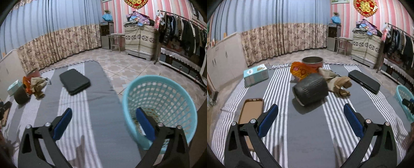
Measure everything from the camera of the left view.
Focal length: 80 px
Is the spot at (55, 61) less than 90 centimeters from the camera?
no
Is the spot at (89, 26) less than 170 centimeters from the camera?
no
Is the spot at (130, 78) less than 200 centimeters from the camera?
yes
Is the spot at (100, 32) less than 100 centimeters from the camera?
no
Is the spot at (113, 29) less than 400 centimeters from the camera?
yes
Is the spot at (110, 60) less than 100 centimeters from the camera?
no
